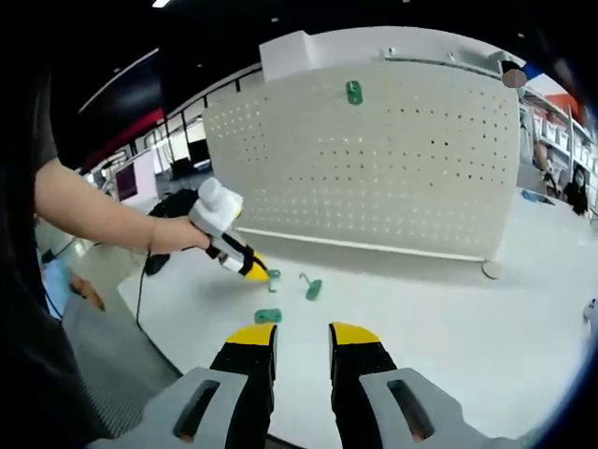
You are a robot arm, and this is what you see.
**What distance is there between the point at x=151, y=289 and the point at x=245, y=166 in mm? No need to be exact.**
394 millimeters

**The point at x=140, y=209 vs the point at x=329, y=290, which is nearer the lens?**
The point at x=329, y=290

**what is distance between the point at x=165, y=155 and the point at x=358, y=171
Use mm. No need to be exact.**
6120 millimeters

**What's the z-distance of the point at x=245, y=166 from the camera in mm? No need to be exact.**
445 millimeters

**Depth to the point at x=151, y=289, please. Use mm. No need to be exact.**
376 millimeters

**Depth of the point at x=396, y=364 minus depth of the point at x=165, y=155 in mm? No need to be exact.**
-4232 millimeters

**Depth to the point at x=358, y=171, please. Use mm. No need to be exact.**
343 millimeters

